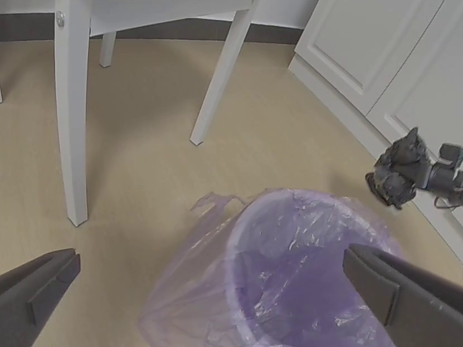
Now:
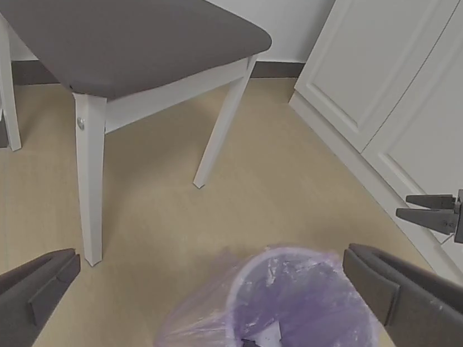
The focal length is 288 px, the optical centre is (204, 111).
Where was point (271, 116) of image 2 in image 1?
[270, 78]
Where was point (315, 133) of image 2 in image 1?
[316, 97]
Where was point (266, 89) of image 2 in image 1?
[265, 53]
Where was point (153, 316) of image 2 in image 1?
[146, 283]
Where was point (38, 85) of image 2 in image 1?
[22, 41]
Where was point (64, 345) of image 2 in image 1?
hidden
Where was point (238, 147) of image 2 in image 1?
[237, 106]
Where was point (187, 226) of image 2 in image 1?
[184, 184]
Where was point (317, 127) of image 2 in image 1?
[319, 91]
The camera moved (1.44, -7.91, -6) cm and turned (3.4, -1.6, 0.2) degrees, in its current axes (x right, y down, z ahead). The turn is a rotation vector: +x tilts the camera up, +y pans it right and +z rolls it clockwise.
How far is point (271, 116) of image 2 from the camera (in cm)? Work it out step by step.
Match in image 1: (270, 78)
Lens distortion: small
With the camera's turn undone = (270, 78) rotated by (-3.4, 1.6, -0.2) degrees = (278, 95)
Disparity in y = 95 − 116 = -21 px
Pixels from centre = 95 − 111 = -16 px
Depth = (focal length × move down − pixels from centre × move ahead) ÷ disparity = (288 × (-7.91) − (-16) × (-6)) ÷ (-21) = (-2278.08 − 96) ÷ (-21) = -2374.08 ÷ (-21) = 113.1 cm
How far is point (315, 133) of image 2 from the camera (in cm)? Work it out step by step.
Match in image 1: (316, 97)
Lens distortion: too large to triangulate
Estimated depth ≈ 111.8 cm
